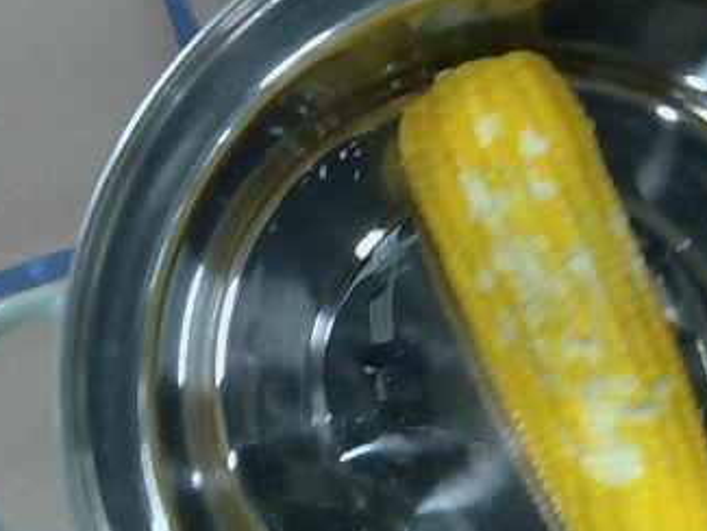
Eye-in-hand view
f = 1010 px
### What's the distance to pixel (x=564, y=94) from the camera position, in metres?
About 0.274m.

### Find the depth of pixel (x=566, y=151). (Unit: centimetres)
Its depth is about 26.7cm.

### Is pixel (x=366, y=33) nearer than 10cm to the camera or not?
no

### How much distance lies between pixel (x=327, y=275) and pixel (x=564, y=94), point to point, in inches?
3.4in or so.

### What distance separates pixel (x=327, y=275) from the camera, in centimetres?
Its depth is about 30.9cm.

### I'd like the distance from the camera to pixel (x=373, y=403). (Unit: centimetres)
30.8cm or so.

